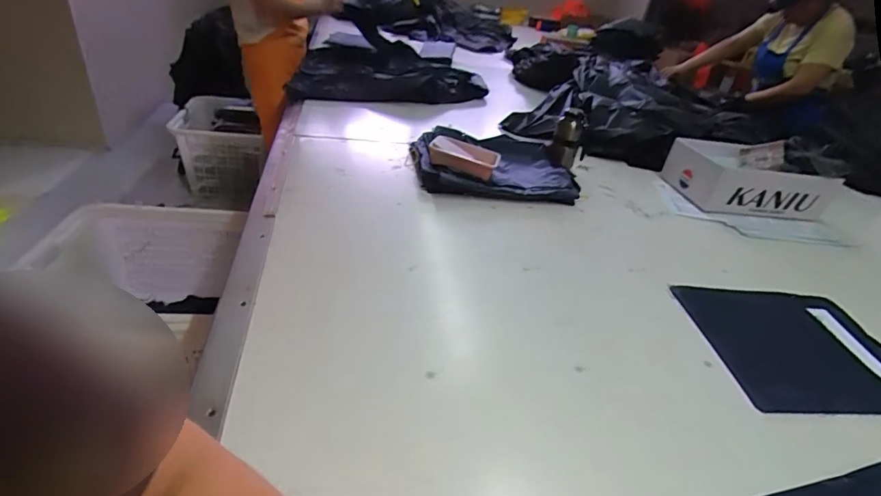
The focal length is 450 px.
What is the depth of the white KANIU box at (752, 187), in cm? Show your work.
Edge pixels: (660, 171), (838, 191)
Physical span: about 50.1 cm
Apparent span = sqrt((838 - 660)^2 + (191 - 171)^2) = 179 px
Distance = focal length * physical span / apparent span = 450 * 50.1 / 179 = 125.9 cm
